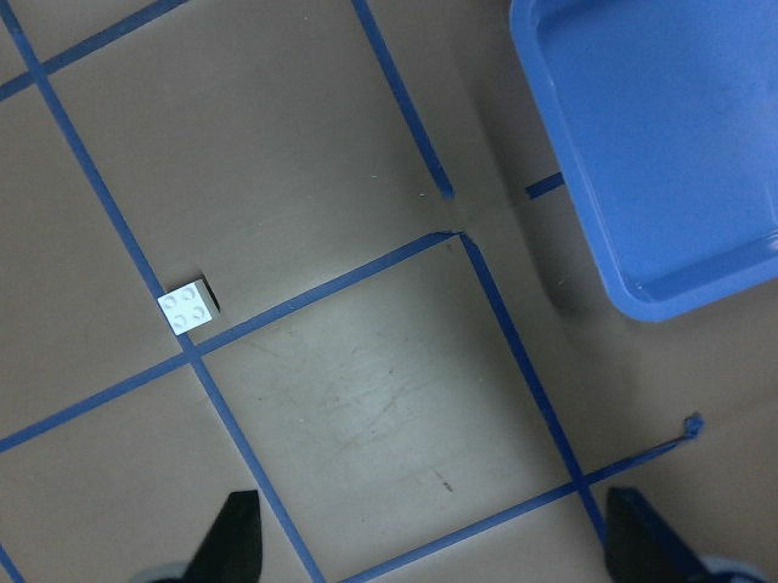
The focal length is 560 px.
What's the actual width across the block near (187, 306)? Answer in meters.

0.038 meters.

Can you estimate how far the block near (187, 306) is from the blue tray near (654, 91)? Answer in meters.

0.395 meters.

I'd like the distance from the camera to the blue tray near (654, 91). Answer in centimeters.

42.0 centimeters.

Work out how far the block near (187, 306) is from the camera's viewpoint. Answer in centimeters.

44.9 centimeters.

